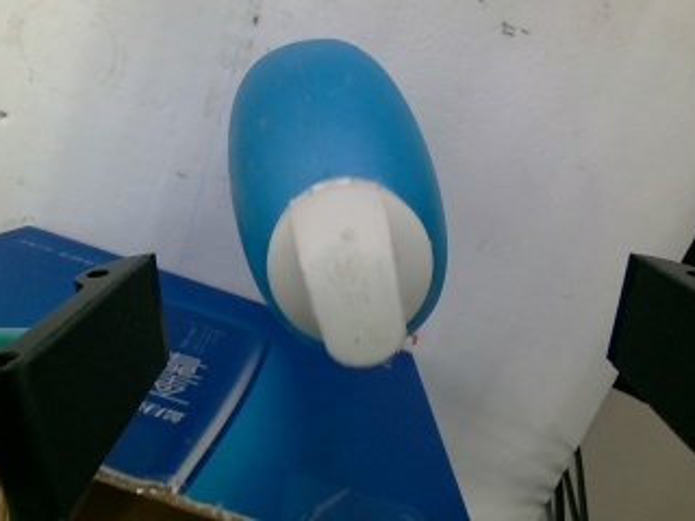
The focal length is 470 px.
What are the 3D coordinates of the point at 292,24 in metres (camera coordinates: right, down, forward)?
(-0.030, -0.127, 0.253)

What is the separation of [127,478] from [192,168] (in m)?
0.181

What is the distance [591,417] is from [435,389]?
115 millimetres

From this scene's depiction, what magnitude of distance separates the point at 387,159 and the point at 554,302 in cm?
23.9

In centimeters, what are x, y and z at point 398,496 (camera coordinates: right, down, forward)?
(1.8, 8.5, 17.0)

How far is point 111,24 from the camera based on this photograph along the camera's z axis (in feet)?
0.814

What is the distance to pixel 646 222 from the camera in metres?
0.292

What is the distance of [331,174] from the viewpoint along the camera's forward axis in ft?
0.332

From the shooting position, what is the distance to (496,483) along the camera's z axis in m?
0.337

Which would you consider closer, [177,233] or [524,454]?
[177,233]

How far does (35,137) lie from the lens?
0.856ft

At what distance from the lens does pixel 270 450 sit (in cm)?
16.6

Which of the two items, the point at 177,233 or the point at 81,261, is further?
the point at 177,233

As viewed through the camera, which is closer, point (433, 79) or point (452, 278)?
point (433, 79)

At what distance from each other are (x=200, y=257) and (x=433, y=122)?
15.8 cm

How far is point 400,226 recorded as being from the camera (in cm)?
9.1

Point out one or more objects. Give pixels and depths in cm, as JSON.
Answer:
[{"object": "white cap", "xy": [350, 268], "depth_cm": 8.4}]

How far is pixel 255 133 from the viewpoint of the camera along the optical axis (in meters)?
0.112
